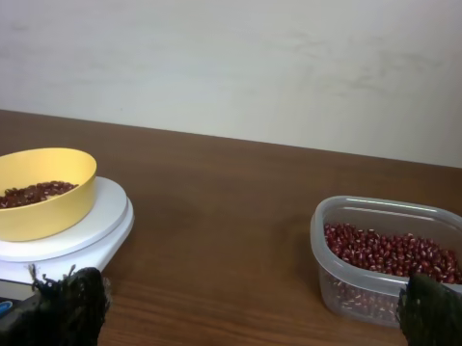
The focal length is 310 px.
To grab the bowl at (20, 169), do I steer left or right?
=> Left.
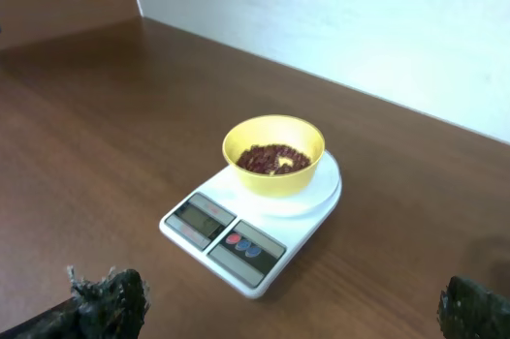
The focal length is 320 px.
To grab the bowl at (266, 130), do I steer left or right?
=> Left.
